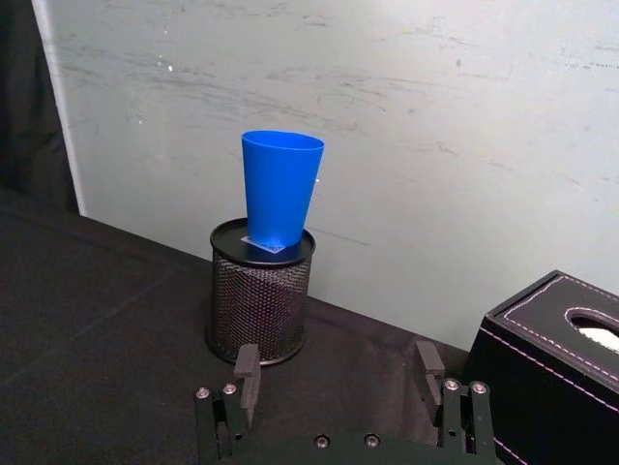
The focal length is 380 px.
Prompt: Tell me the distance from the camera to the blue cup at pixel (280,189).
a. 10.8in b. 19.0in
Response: a.

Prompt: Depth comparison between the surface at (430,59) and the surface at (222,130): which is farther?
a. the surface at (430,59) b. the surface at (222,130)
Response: b.

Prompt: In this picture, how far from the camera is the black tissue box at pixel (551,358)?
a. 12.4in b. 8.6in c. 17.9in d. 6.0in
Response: b.

